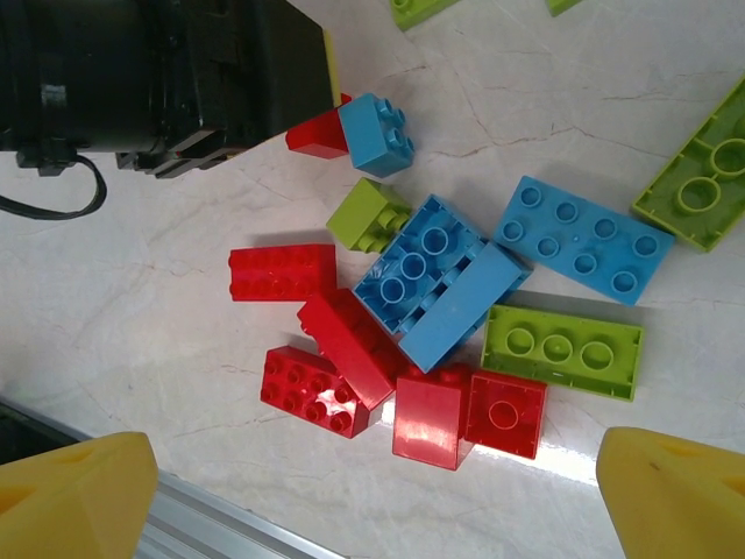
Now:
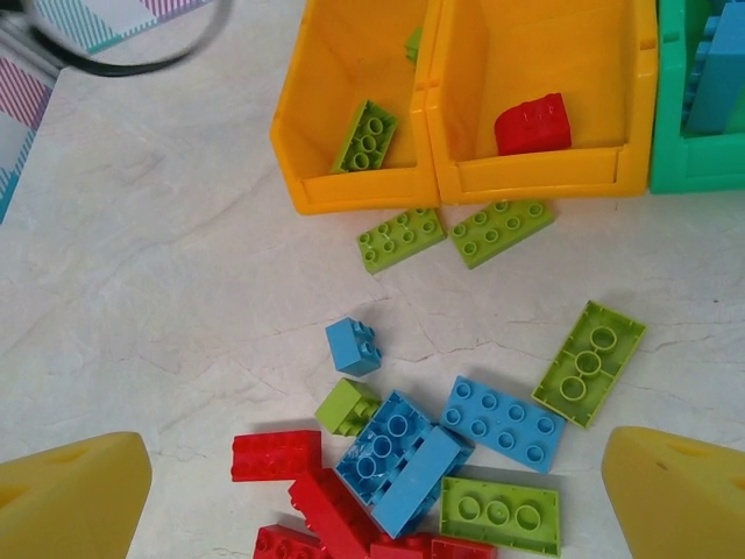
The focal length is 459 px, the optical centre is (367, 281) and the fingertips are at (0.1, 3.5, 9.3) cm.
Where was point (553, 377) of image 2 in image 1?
[670, 180]
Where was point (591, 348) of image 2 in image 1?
[742, 135]
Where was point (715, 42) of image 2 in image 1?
out of view
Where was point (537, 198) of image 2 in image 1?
out of view
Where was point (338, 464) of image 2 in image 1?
[357, 285]
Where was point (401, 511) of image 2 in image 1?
[437, 344]
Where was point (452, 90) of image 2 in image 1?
out of view
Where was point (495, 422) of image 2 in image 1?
[572, 239]
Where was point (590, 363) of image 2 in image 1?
[739, 157]
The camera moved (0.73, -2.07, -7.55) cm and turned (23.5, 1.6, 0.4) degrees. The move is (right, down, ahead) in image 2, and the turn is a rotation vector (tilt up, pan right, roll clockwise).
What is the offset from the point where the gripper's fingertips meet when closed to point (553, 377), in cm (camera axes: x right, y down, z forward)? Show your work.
Same point in image 1: (670, 180)
Lens distortion: small
With the camera's turn undone = (670, 180) rotated by (-23.5, -1.6, -0.4) degrees = (650, 369)
Parallax in x = 650 - 553 = 97 px
Pixels from centre = 650 - 367 = 283 px
Depth = (focal length · move right - pixels from centre · move ahead) / parallax = (459 · 0.73 - 283 · (-7.55)) / 97 = (335.07 - (-2136.65)) / 97 = 2471.72 / 97 = 25.5 cm
Right of the camera = (x - centre x) · depth / focal length = (553 - 367) · 25.5 / 459 = 10.3 cm
Down from the camera = (y - centre y) · depth / focal length = (377 - 281) · 25.5 / 459 = 5.3 cm
Offset = (right, down, depth) - fingertips = (10.3, 5.3, 25.5) - (0.1, 3.5, 9.3) = (10.2, 1.8, 16.2) cm
Between the fingers? no
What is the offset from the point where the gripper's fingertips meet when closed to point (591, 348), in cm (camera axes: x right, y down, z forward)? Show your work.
Same point in image 1: (742, 135)
Lens distortion: small
With the camera's turn undone = (742, 135) rotated by (-23.5, -1.6, -0.4) degrees = (706, 327)
Parallax in x = 706 - 591 = 115 px
Pixels from centre = 706 - 367 = 339 px
Depth = (focal length · move right - pixels from centre · move ahead) / parallax = (459 · 0.73 - 339 · (-7.55)) / 115 = (335.07 - (-2559.45)) / 115 = 2894.52 / 115 = 25.2 cm
Right of the camera ≈ 12.5 cm
Down from the camera ≈ 3.7 cm
Offset = (right, down, depth) - fingertips = (12.5, 3.7, 25.2) - (0.1, 3.5, 9.3) = (12.4, 0.2, 15.9) cm
Between the fingers? no
